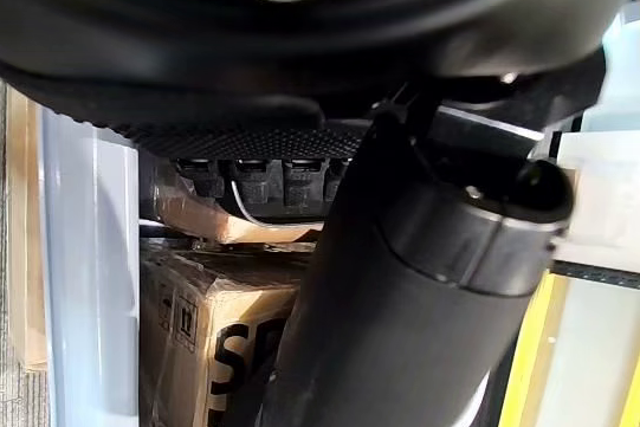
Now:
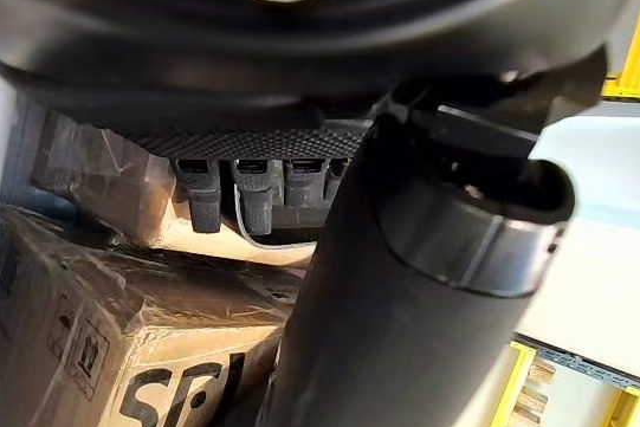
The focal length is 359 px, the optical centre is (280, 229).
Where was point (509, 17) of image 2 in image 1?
on the gripper
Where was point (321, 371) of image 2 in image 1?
on the gripper
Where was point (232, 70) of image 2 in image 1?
on the gripper
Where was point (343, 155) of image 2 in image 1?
on the gripper
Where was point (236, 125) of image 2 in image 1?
on the gripper
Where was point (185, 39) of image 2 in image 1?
on the gripper
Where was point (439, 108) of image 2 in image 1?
on the gripper
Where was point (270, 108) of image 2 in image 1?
on the gripper
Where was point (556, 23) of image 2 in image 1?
on the gripper
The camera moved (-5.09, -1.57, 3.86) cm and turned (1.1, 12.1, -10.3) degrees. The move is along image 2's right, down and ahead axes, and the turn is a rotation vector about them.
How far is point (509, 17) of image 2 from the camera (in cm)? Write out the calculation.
In image 1: it moves with the camera, so can't triangulate
Estimated depth ≈ 4.2 cm
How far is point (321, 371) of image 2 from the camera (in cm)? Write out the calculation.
In image 1: it moves with the camera, so can't triangulate
Estimated depth ≈ 7.0 cm
